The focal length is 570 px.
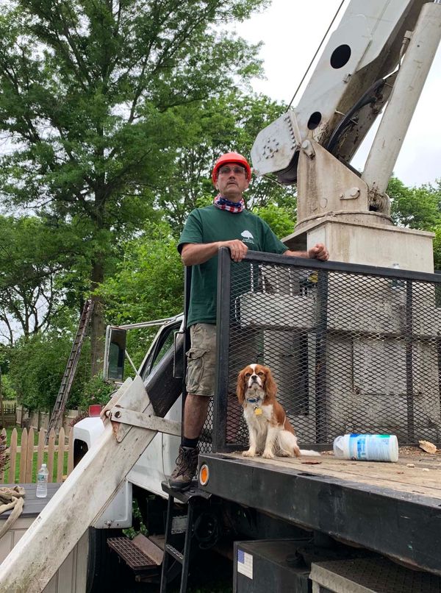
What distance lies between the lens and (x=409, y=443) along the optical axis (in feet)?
10.1

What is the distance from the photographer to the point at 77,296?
28031 mm

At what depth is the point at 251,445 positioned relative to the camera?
8.92 ft

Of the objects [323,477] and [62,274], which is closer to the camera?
[323,477]

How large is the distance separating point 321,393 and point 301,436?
0.81ft

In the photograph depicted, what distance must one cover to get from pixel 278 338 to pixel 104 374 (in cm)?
215

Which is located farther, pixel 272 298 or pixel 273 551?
pixel 272 298

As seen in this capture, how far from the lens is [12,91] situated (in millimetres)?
17703

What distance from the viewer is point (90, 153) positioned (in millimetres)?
17344

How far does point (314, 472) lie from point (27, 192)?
17494 millimetres

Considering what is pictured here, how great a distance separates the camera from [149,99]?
61.1ft

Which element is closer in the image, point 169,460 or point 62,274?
point 169,460

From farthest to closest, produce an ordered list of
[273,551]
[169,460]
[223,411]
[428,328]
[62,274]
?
[62,274]
[169,460]
[428,328]
[223,411]
[273,551]

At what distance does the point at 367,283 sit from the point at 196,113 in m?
16.9

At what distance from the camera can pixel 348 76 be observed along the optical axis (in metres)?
4.75

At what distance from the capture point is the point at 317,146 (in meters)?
4.76

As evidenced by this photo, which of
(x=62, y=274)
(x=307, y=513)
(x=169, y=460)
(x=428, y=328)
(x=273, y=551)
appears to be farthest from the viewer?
(x=62, y=274)

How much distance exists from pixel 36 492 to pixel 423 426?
3012 millimetres

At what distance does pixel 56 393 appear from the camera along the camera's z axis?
20.0m

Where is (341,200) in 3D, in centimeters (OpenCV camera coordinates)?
(97, -77, 457)

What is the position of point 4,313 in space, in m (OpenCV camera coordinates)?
(-13.03, 1.04, 34.53)

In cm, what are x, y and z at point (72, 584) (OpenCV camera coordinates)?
(-98, 190, 377)

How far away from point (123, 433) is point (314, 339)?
3.82 ft
